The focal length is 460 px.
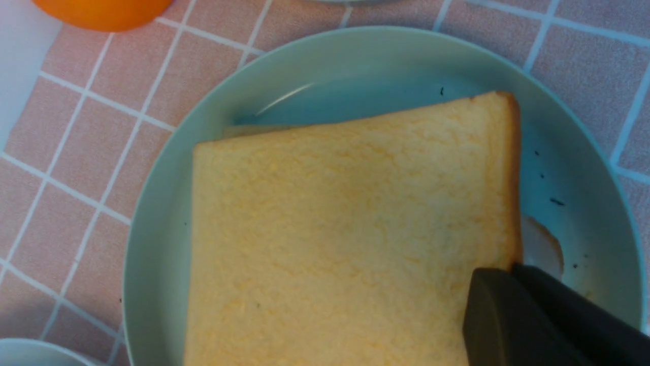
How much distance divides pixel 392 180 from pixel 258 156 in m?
0.050

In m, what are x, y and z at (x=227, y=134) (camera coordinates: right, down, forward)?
(-0.045, -0.024, 0.203)

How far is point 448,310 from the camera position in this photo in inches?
4.93

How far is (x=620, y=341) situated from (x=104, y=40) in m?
0.269

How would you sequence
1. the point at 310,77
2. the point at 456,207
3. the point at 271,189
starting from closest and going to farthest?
the point at 456,207, the point at 271,189, the point at 310,77

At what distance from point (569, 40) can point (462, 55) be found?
46 mm

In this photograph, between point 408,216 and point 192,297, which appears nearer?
point 408,216

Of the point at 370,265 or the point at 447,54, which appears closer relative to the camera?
the point at 370,265

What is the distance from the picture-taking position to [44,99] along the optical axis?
0.853 ft

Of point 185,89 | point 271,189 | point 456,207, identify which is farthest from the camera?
point 185,89

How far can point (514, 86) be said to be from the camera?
0.549 ft

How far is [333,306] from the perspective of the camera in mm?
138

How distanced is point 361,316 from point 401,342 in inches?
0.53

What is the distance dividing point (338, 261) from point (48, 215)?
18.5 cm

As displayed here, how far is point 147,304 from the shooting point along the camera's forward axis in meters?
0.205

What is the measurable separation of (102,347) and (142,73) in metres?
0.139

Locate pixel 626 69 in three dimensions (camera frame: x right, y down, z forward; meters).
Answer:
(0.113, -0.045, 0.174)

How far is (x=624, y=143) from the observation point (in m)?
0.169

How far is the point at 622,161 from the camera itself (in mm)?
168

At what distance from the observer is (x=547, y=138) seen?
16.4cm

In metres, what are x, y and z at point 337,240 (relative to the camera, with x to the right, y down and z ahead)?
(0.003, 0.016, 0.142)

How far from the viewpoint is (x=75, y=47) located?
0.853 feet
